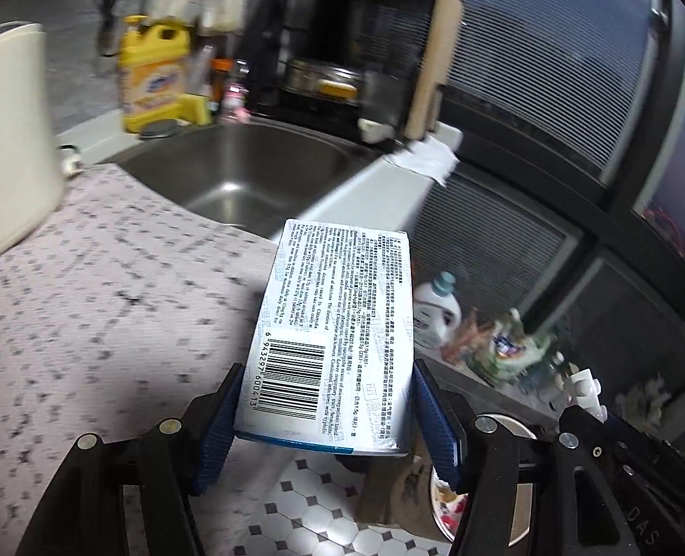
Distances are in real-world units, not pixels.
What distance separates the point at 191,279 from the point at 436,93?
51.5cm

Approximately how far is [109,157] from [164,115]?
0.552ft

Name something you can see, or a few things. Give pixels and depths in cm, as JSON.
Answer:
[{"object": "white carton box", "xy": [332, 337], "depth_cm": 11.6}, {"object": "yellow detergent jug", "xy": [152, 81], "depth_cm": 40.4}, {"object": "patterned tabletop", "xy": [68, 319], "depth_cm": 17.2}, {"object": "tiled floor", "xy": [327, 528], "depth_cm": 77.0}, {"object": "steel sink", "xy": [238, 170], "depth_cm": 57.4}]

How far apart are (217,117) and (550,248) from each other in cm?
85.7

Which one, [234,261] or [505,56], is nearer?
[234,261]

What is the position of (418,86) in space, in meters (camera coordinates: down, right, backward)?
(-0.301, 0.122, -0.402)

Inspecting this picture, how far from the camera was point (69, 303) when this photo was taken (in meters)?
0.18

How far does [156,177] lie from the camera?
1.463ft

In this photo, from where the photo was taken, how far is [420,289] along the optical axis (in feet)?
2.80

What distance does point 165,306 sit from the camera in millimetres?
204

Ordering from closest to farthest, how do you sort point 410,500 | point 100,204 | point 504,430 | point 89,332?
point 504,430 → point 89,332 → point 100,204 → point 410,500

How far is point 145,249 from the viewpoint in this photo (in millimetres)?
239

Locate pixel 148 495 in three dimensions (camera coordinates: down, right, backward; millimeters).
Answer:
(46, -41, -42)

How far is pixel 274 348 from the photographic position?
0.365ft

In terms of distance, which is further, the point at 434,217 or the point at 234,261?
the point at 434,217

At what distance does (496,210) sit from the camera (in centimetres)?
70.3

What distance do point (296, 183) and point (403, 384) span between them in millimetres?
512

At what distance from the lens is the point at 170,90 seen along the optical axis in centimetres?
45.3
